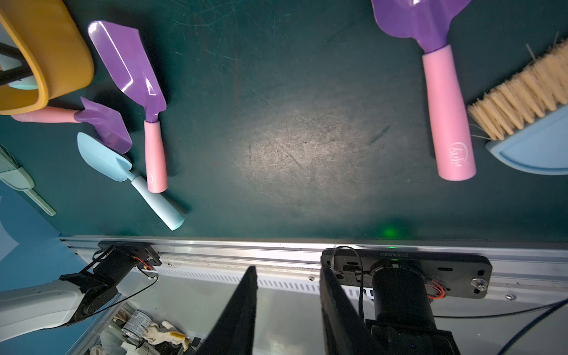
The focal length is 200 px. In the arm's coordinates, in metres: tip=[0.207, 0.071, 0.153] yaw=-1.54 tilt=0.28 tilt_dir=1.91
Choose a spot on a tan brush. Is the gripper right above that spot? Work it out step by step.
Tan brush: at (515, 93)
Spot straight below the gripper: (322, 143)
Gap right in the picture ≈ 0.140 m
Gap up in the picture ≈ 0.060 m
Picture right, in the arm's axes = (cos(yaw), sin(yaw)) = (cos(-1.54), sin(-1.54)) = (0.031, -1.000)
Picture up, in the arm's axes = (-sin(yaw), cos(yaw)) = (1.000, 0.031)
Move = gap right × picture right + gap up × picture up = 0.140 × (0.031, -1.000) + 0.060 × (1.000, 0.031) = (0.064, -0.138) m
Target = tip + move = (0.207, 0.071) + (0.064, -0.138) = (0.271, -0.067) m
Length of the move = √(0.064² + (-0.138)²) = 0.152 m
Lined up (within 0.02 m)? 0.152 ≥ 0.02, so no
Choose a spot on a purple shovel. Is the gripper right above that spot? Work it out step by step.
Purple shovel: at (417, 19)
Spot straight below the gripper: (322, 143)
Gap right in the picture ≈ 0.058 m
Gap up in the picture ≈ 0.103 m
Picture right, in the arm's axes = (cos(yaw), sin(yaw)) = (cos(-1.54), sin(-1.54)) = (0.031, -1.000)
Picture up, in the arm's axes = (-sin(yaw), cos(yaw)) = (1.000, 0.031)
Move = gap right × picture right + gap up × picture up = 0.058 × (0.031, -1.000) + 0.103 × (1.000, 0.031) = (0.105, -0.055) m
Target = tip + move = (0.207, 0.071) + (0.105, -0.055) = (0.312, 0.016) m
Length of the move = √(0.105² + (-0.055)²) = 0.119 m
Lined up (within 0.02 m)? 0.119 ≥ 0.02, so no
